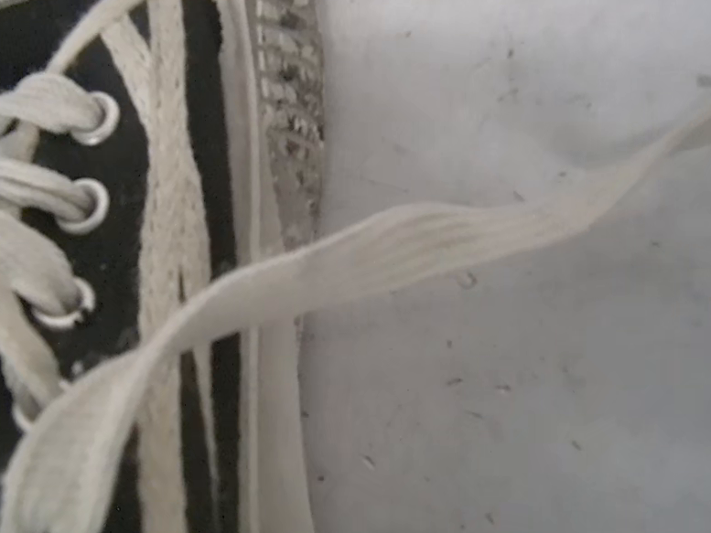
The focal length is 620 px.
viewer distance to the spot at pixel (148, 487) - 7.2 centimeters
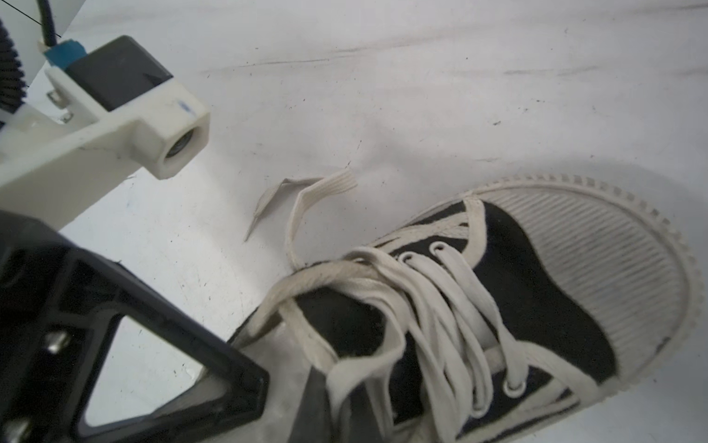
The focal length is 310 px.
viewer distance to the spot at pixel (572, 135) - 17.0 centimeters
